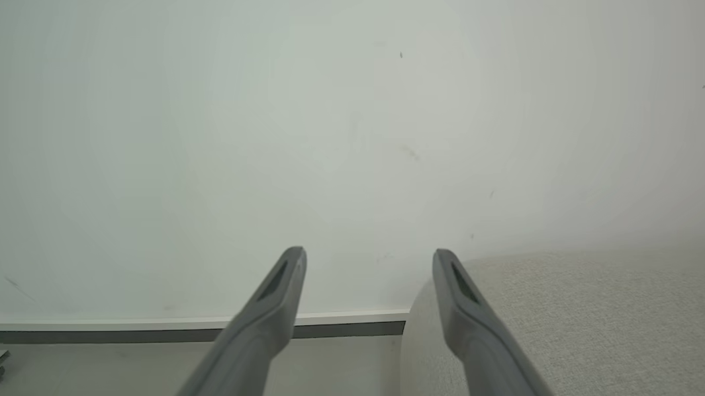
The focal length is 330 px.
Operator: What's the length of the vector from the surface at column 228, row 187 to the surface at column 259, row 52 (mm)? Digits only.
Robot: 242
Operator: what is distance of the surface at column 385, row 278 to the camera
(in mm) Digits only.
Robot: 689
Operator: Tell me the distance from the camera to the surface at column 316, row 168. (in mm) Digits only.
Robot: 614
